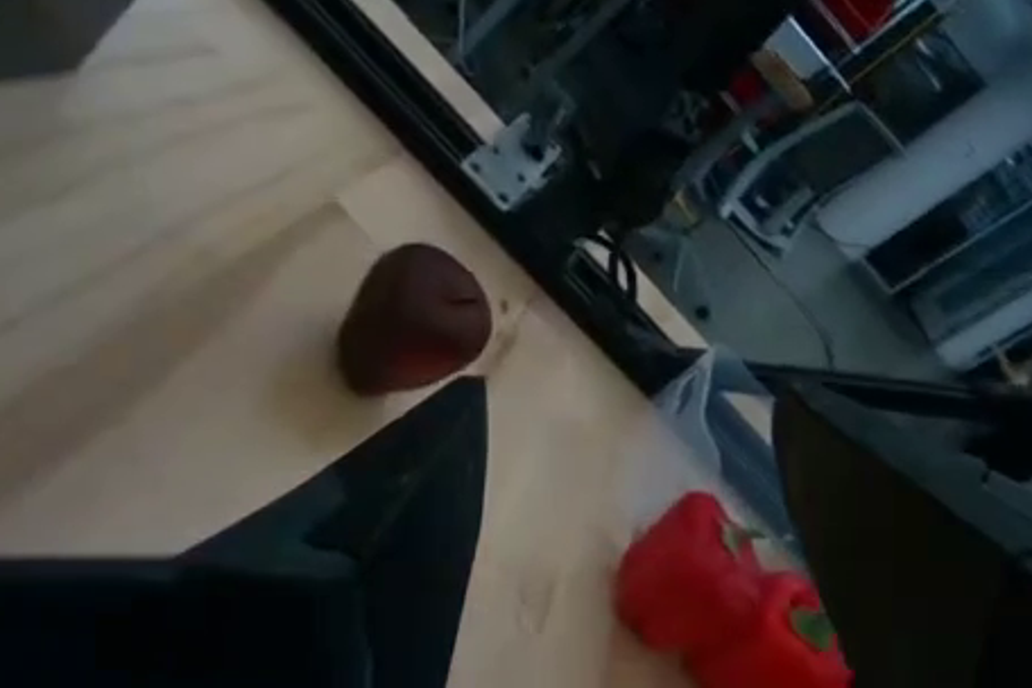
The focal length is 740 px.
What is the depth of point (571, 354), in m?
0.536
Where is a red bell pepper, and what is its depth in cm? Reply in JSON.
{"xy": [689, 575], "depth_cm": 38.1}
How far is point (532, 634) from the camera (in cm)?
35.0
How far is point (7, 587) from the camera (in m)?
0.035
